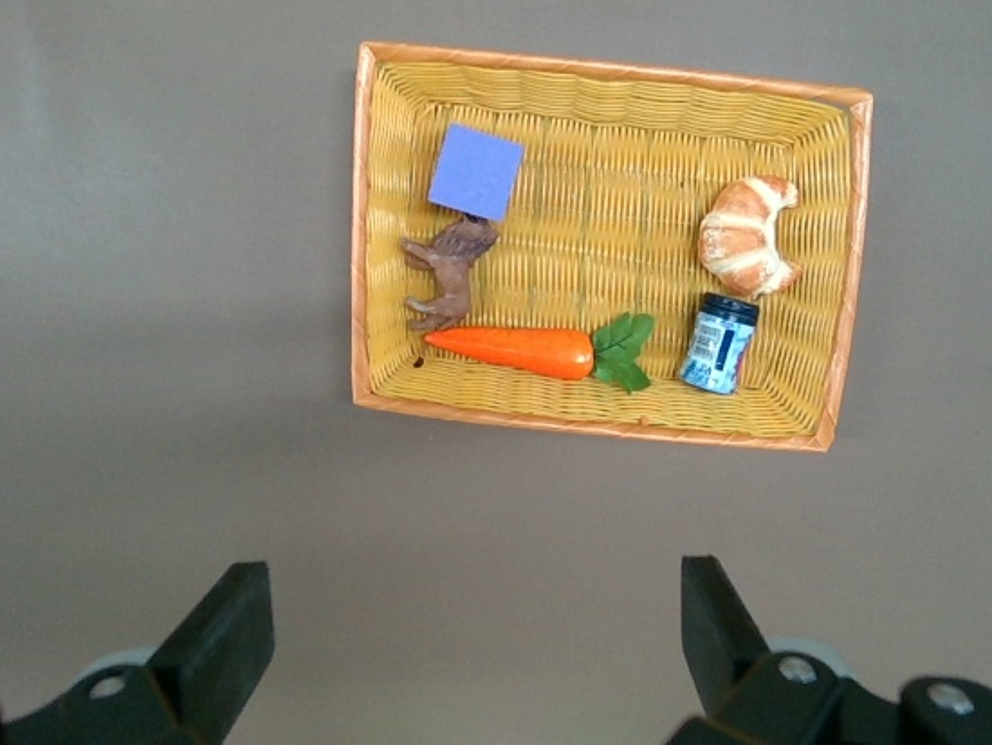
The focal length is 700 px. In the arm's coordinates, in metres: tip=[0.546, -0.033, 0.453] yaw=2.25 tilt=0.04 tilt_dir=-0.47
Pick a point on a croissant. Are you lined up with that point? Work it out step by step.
Croissant: pixel (734, 244)
Spot straight below the gripper: (525, 316)
Offset right in the picture ≈ 0.170 m
Offset up in the picture ≈ 0.061 m
Picture right, in the arm's axes = (cos(yaw), sin(yaw)) = (cos(2.25), sin(2.25)) = (-0.628, 0.778)
Picture up, in the arm's axes = (-sin(yaw), cos(yaw)) = (-0.778, -0.628)
Move = offset right × picture right + offset up × picture up = 0.170 × (-0.628, 0.778) + 0.061 × (-0.778, -0.628) = (-0.154, 0.094) m
Goal = tip + move = (0.546, -0.033) + (-0.154, 0.094) = (0.392, 0.061) m
Distance to move = √((-0.154)² + 0.094²) = 0.180 m
Lined up (within 0.02 m)? 0.180 ≥ 0.02, so no
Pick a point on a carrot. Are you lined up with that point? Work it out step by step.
Carrot: pixel (560, 352)
Spot straight below the gripper: (525, 316)
Offset right in the picture ≈ 0.029 m
Offset up in the picture ≈ -0.029 m
Picture right, in the arm's axes = (cos(yaw), sin(yaw)) = (cos(2.25), sin(2.25)) = (-0.628, 0.778)
Picture up, in the arm's axes = (-sin(yaw), cos(yaw)) = (-0.778, -0.628)
Move = offset right × picture right + offset up × picture up = 0.029 × (-0.628, 0.778) + (-0.029) × (-0.778, -0.628) = (0.004, 0.041) m
Goal = tip + move = (0.546, -0.033) + (0.004, 0.041) = (0.550, 0.008) m
Distance to move = √(0.004² + 0.041²) = 0.041 m
Lined up (within 0.02 m)? 0.041 ≥ 0.02, so no
